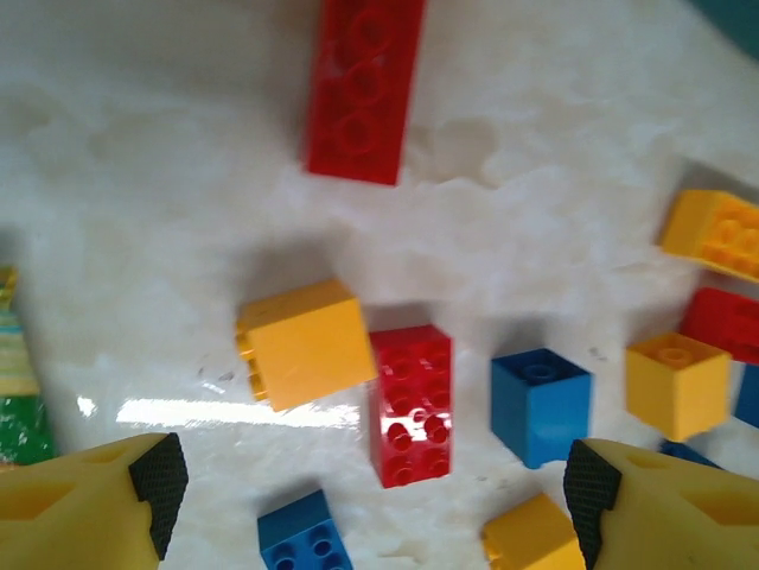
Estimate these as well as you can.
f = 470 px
Along the gripper's pointing direction, the yellow lego near <301, 337> lies ahead of the fingertips by 6.3 centimetres.
Between the blue lego near <539, 391> and the blue brick near <747, 409>, the end-of-arm tool is nearest to the blue lego.
With the gripper as reference, the yellow lego near <301, 337> sits to the left.
